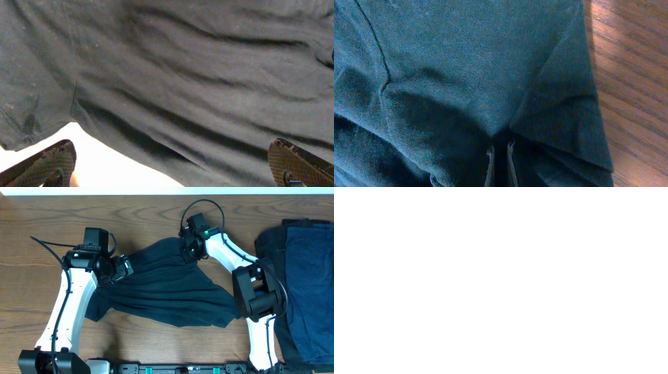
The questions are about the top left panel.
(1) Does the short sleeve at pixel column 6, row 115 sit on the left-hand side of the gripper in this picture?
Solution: Yes.
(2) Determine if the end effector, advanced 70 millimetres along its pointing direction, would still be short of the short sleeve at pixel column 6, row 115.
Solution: Yes.
